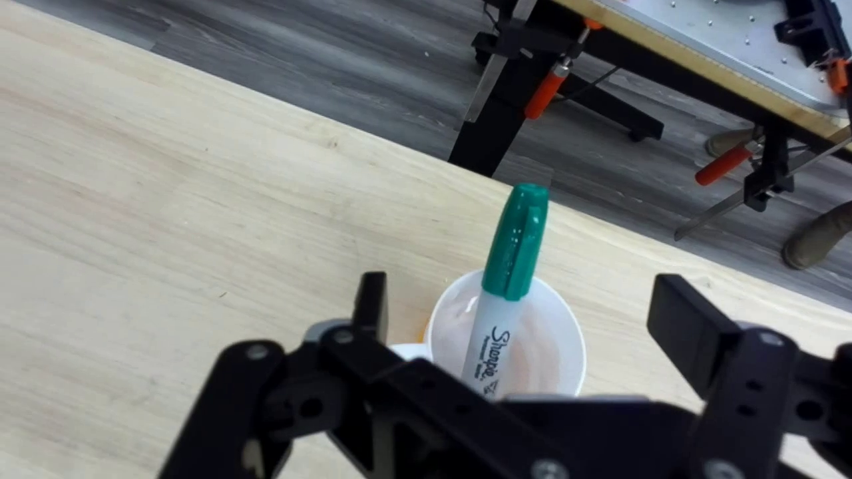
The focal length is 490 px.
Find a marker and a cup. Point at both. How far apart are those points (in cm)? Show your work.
Marker: pixel (516, 245), depth ≈ 20.9 cm
Cup: pixel (546, 370), depth ≈ 22.3 cm
Offset in the image plane ≈ 5.9 cm
Depth offset = 22.3 - 20.9 = 1.4 cm
Total distance = √(offset in the image plane² + depth offset²) = √(5.9² + 1.4²) = 6.1 cm
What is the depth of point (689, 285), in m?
0.144
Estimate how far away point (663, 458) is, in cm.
8.2
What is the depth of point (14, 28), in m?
0.323
